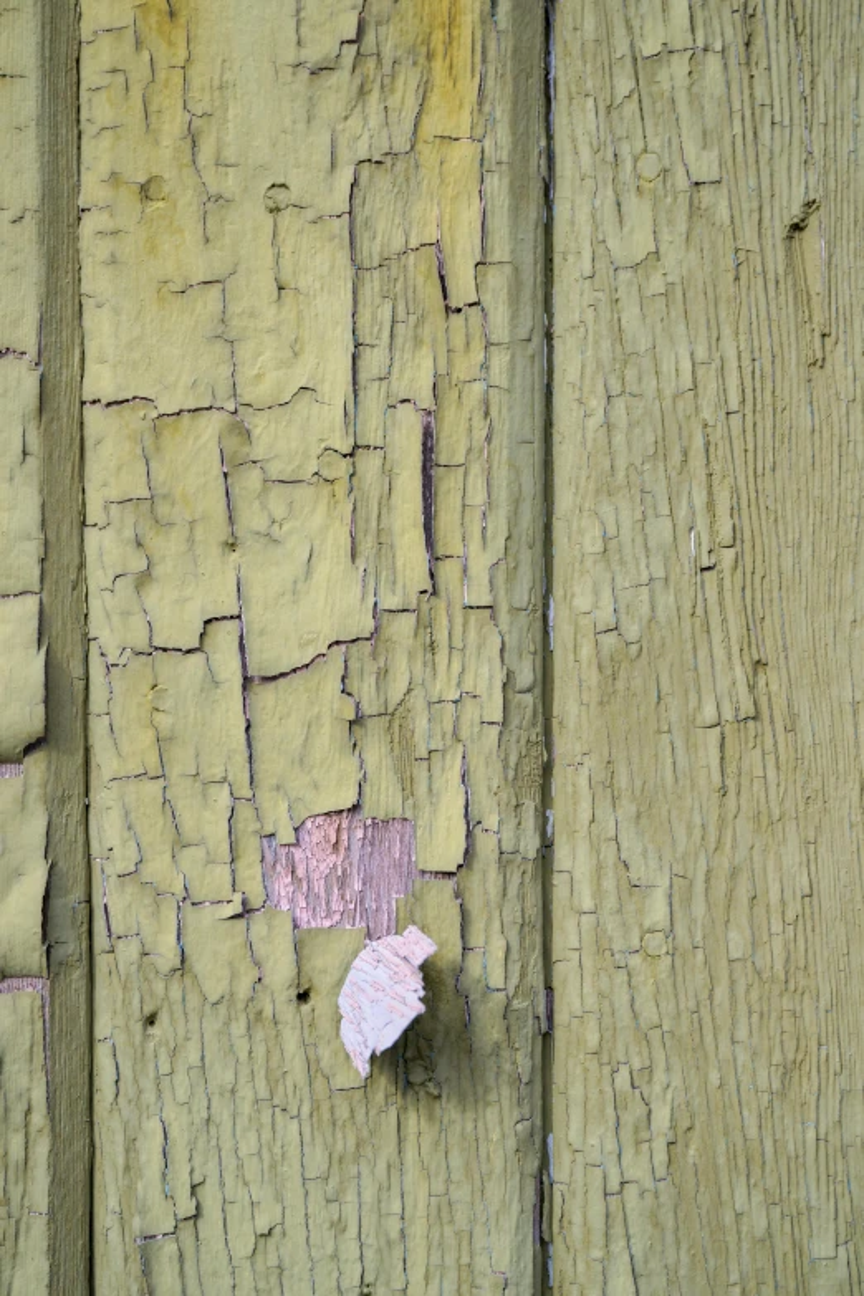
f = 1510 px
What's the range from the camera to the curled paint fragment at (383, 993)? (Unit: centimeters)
36cm
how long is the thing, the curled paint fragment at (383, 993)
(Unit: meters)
0.04m
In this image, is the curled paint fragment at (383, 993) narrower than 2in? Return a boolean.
true
